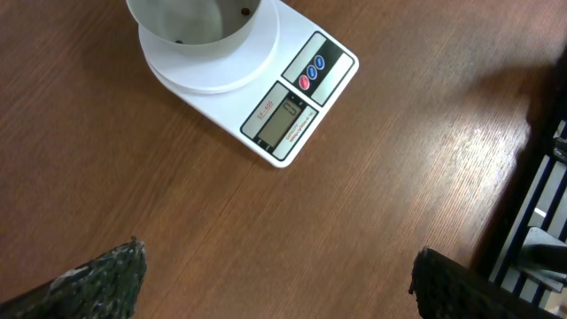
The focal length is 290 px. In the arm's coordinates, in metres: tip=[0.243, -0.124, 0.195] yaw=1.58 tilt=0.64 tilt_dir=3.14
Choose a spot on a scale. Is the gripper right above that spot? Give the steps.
Scale: pixel (264, 88)
Spot straight below the gripper: (279, 230)
Gap right in the image ≈ -0.019 m
Gap up in the image ≈ 0.145 m
Image right, in the arm's axes = (cos(yaw), sin(yaw)) = (cos(1.58), sin(1.58)) = (-0.009, 1.000)
Image up, in the arm's axes = (-sin(yaw), cos(yaw)) = (-1.000, -0.009)
Move = gap right · image right + gap up · image up = -0.019 · (-0.009, 1.000) + 0.145 · (-1.000, -0.009) = (-0.145, -0.020) m
Goal = tip + move = (0.243, -0.124) + (-0.145, -0.020) = (0.098, -0.144) m
Length of the move = √((-0.145)² + (-0.020)²) = 0.146 m
Lined up (within 0.02 m)? 0.146 ≥ 0.02, so no
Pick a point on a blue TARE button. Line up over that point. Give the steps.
Blue TARE button: pixel (312, 71)
Spot straight below the gripper: (279, 230)
Gap right in the image ≈ 0.033 m
Gap up in the image ≈ 0.168 m
Image right, in the arm's axes = (cos(yaw), sin(yaw)) = (cos(1.58), sin(1.58)) = (-0.009, 1.000)
Image up, in the arm's axes = (-sin(yaw), cos(yaw)) = (-1.000, -0.009)
Move = gap right · image right + gap up · image up = 0.033 · (-0.009, 1.000) + 0.168 · (-1.000, -0.009) = (-0.168, 0.031) m
Goal = tip + move = (0.243, -0.124) + (-0.168, 0.031) = (0.075, -0.093) m
Length of the move = √((-0.168)² + 0.031²) = 0.171 m
Lined up before moving (within 0.02 m)? 0.171 ≥ 0.02, so no
